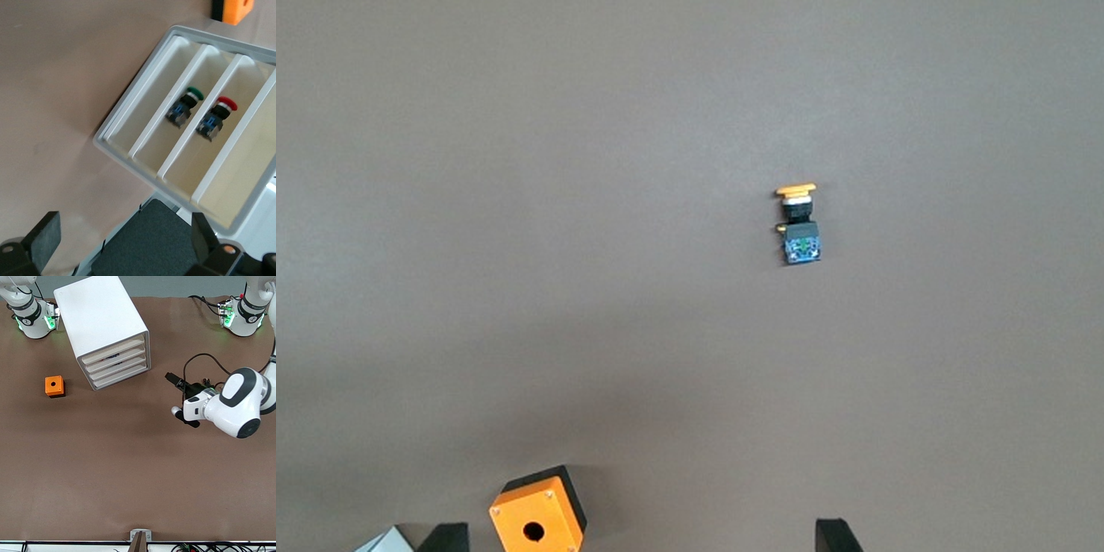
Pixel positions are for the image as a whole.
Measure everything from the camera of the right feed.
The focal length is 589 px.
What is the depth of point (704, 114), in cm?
59.2
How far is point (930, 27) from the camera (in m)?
0.576
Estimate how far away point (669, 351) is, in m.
0.630
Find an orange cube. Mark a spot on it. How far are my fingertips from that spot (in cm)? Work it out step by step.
Where the fingertips would meet: at (642, 531), depth ≈ 16.4 cm
Orange cube: at (540, 520), depth ≈ 59.7 cm
Ahead = object depth - fingertip depth = 59.7 - 16.4 = 43.3 cm
Right of the fingertips ≈ -13.3 cm
Down from the fingertips ≈ 14.8 cm
Distance = √(ahead² + right² + down²) = √(43.3² + (-13.3)² + 14.8²) = 47.7 cm
